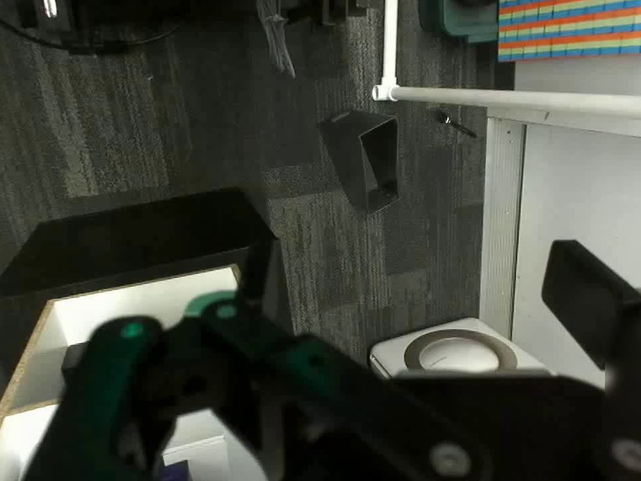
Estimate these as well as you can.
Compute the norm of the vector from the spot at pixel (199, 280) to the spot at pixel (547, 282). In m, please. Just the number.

0.680

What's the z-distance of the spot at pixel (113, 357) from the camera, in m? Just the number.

0.096

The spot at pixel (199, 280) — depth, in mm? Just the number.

783

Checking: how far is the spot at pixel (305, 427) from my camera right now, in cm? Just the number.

9.9

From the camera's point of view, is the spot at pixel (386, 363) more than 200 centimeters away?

No

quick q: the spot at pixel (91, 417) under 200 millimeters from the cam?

Yes

